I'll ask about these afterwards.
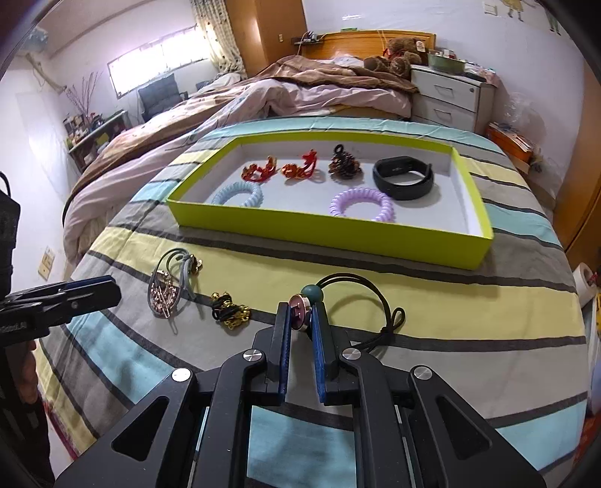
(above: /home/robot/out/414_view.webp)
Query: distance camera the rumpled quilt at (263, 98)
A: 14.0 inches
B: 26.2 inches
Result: B
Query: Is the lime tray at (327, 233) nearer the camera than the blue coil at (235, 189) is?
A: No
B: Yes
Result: B
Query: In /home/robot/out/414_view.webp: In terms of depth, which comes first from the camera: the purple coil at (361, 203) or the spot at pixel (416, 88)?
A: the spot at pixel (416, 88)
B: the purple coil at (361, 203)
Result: B
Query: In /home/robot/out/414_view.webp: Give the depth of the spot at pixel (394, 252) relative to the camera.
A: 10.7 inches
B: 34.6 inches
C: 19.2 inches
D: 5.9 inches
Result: D
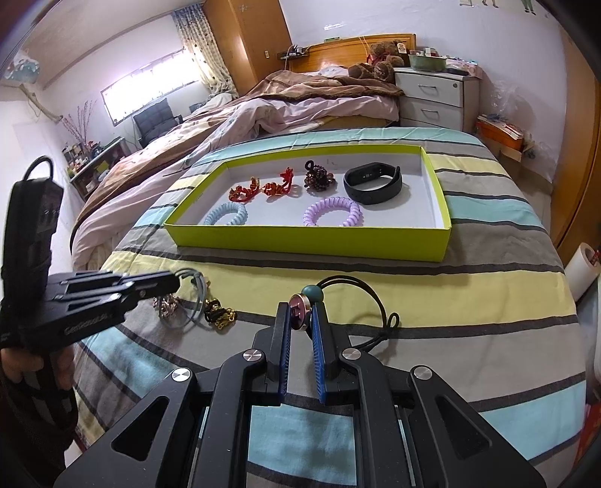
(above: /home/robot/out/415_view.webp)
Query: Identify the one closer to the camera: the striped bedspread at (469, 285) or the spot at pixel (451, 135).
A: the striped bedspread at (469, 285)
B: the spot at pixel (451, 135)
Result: A
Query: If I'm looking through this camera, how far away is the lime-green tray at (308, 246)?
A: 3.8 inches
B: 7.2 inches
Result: B
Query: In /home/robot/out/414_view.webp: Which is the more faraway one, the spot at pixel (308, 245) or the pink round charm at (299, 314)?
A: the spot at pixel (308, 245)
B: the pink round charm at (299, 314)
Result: A
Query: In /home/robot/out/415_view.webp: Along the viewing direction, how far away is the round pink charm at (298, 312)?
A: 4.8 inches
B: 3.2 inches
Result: A
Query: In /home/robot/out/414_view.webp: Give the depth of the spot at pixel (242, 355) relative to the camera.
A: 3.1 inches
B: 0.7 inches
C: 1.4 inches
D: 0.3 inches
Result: A
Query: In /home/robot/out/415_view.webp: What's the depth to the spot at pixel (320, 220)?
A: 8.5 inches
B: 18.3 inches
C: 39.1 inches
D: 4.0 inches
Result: A
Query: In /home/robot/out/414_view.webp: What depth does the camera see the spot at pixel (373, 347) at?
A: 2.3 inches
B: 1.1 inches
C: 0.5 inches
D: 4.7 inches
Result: D
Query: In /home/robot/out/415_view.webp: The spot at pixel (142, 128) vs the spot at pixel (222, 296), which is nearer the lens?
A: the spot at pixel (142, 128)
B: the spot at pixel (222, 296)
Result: B
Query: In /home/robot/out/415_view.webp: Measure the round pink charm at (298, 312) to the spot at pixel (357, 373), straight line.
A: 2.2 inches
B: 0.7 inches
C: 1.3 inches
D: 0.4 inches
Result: A
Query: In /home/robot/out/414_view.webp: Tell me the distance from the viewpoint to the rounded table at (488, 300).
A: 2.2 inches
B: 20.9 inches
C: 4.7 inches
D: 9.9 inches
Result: C
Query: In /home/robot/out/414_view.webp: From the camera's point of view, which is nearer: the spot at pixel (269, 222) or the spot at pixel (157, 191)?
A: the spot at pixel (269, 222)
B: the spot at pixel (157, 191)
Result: A
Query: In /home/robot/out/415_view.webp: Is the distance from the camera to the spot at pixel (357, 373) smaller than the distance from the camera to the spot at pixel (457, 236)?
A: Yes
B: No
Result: A
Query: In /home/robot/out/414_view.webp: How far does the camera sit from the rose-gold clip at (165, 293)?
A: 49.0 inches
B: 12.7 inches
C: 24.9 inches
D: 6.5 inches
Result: D
